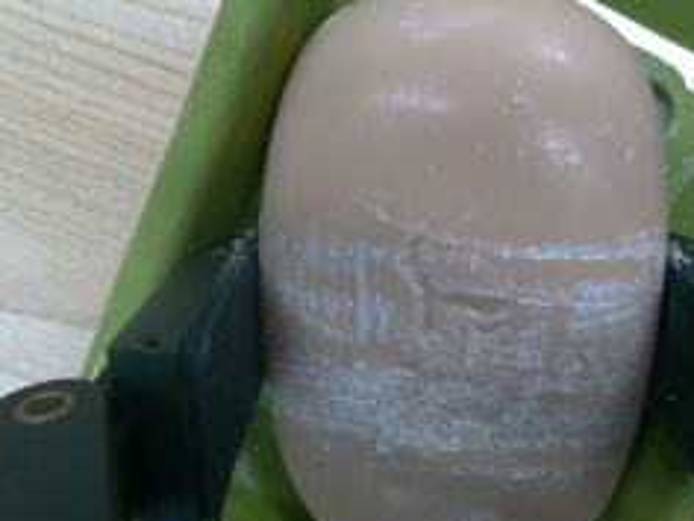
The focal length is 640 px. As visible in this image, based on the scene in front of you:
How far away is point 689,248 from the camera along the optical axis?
8.8 centimetres

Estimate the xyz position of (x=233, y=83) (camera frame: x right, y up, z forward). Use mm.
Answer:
(-15, 25, 91)

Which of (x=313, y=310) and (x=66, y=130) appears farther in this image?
(x=66, y=130)

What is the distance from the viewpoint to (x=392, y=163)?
7.7 cm

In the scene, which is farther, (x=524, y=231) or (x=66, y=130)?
(x=66, y=130)

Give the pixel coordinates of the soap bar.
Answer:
(457,172)

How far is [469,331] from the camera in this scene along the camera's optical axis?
0.080 metres

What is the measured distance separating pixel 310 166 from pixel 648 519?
2.66 inches

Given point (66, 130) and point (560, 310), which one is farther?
point (66, 130)

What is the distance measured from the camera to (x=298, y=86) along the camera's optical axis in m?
0.085

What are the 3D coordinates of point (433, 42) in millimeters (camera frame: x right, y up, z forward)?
(10, 26, 76)

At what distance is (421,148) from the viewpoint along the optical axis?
7.6cm

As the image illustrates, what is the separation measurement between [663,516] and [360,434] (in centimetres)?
4.4

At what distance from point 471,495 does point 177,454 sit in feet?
0.135

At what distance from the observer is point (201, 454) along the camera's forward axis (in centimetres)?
7.3

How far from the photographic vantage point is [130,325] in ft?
0.243

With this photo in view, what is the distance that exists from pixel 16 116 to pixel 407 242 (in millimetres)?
86

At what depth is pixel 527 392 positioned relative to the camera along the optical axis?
83 millimetres
